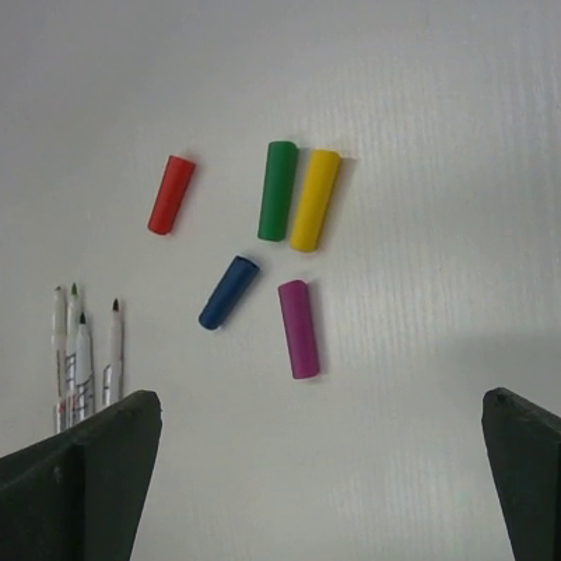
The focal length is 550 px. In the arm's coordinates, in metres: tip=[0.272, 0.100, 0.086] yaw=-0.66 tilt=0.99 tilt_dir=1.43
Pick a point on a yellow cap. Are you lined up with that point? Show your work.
Yellow cap: pixel (322, 161)
Going straight down, the gripper lands at: (436, 371)
Offset right in the picture ≈ -0.043 m
Offset up in the picture ≈ 0.082 m
Picture right, in the arm's axes = (cos(yaw), sin(yaw)) = (cos(-0.66), sin(-0.66)) = (0.790, -0.613)
Picture up, in the arm's axes = (-sin(yaw), cos(yaw)) = (0.613, 0.790)
Move = offset right · picture right + offset up · picture up = -0.043 · (0.790, -0.613) + 0.082 · (0.613, 0.790) = (0.016, 0.091) m
Target = tip + move = (0.272, 0.100) + (0.016, 0.091) = (0.288, 0.191) m
Length of the move = √(0.016² + 0.091²) = 0.092 m
Lined up (within 0.02 m)? 0.092 ≥ 0.02, so no
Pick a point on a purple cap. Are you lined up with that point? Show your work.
Purple cap: pixel (294, 293)
Going straight down, the gripper lands at: (436, 371)
Offset right in the picture ≈ -0.060 m
Offset up in the picture ≈ 0.030 m
Picture right, in the arm's axes = (cos(yaw), sin(yaw)) = (cos(-0.66), sin(-0.66)) = (0.790, -0.613)
Picture up, in the arm's axes = (-sin(yaw), cos(yaw)) = (0.613, 0.790)
Move = offset right · picture right + offset up · picture up = -0.060 · (0.790, -0.613) + 0.030 · (0.613, 0.790) = (-0.029, 0.060) m
Target = tip + move = (0.272, 0.100) + (-0.029, 0.060) = (0.243, 0.160) m
Length of the move = √((-0.029)² + 0.060²) = 0.067 m
Lined up (within 0.02 m)? 0.067 ≥ 0.02, so no
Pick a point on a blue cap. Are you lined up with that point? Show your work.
Blue cap: pixel (241, 272)
Going straight down, the gripper lands at: (436, 371)
Offset right in the picture ≈ -0.090 m
Offset up in the picture ≈ 0.040 m
Picture right, in the arm's axes = (cos(yaw), sin(yaw)) = (cos(-0.66), sin(-0.66)) = (0.790, -0.613)
Picture up, in the arm's axes = (-sin(yaw), cos(yaw)) = (0.613, 0.790)
Move = offset right · picture right + offset up · picture up = -0.090 · (0.790, -0.613) + 0.040 · (0.613, 0.790) = (-0.047, 0.087) m
Target = tip + move = (0.272, 0.100) + (-0.047, 0.087) = (0.225, 0.187) m
Length of the move = √((-0.047)² + 0.087²) = 0.099 m
Lined up (within 0.02 m)? 0.099 ≥ 0.02, so no
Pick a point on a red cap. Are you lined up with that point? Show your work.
Red cap: pixel (179, 168)
Going straight down, the gripper lands at: (436, 371)
Offset right in the picture ≈ -0.128 m
Offset up in the picture ≈ 0.090 m
Picture right, in the arm's axes = (cos(yaw), sin(yaw)) = (cos(-0.66), sin(-0.66)) = (0.790, -0.613)
Picture up, in the arm's axes = (-sin(yaw), cos(yaw)) = (0.613, 0.790)
Move = offset right · picture right + offset up · picture up = -0.128 · (0.790, -0.613) + 0.090 · (0.613, 0.790) = (-0.046, 0.150) m
Target = tip + move = (0.272, 0.100) + (-0.046, 0.150) = (0.226, 0.250) m
Length of the move = √((-0.046)² + 0.150²) = 0.157 m
Lined up (within 0.02 m)? 0.157 ≥ 0.02, so no
